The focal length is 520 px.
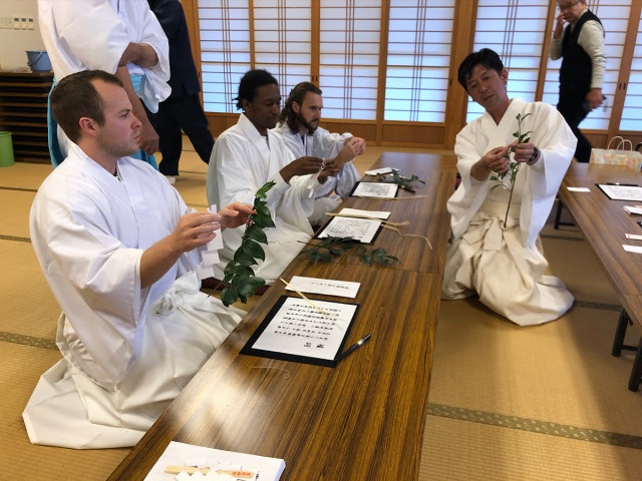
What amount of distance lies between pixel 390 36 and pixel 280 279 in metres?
6.11

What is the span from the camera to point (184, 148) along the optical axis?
720cm

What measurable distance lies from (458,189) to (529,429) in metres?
1.41

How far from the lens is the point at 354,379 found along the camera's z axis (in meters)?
1.32

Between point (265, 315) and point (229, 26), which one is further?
point (229, 26)

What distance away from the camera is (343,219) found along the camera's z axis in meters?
2.60

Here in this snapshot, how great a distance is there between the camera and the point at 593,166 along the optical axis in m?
3.90

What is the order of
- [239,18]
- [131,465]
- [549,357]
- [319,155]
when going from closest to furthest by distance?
1. [131,465]
2. [549,357]
3. [319,155]
4. [239,18]

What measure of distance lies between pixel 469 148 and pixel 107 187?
2108 mm

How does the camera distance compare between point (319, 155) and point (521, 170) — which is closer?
point (521, 170)

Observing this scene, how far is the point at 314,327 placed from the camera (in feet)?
5.14

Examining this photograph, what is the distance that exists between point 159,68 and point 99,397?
1.54 m

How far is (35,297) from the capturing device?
115 inches

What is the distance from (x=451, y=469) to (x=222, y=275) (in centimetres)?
167

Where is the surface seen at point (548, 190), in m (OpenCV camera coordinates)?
(1.22, -0.27, 2.80)

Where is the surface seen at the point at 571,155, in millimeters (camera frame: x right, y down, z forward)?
(1355, -459, 2818)

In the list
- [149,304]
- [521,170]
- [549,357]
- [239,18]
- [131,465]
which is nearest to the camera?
[131,465]

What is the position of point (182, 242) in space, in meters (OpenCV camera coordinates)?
(-0.38, 0.00, 1.42)

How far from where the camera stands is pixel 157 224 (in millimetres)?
1876

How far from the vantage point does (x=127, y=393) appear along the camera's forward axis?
1.69 m

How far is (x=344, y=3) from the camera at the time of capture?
23.4 feet

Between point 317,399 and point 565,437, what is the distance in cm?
116

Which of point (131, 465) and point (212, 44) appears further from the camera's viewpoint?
point (212, 44)
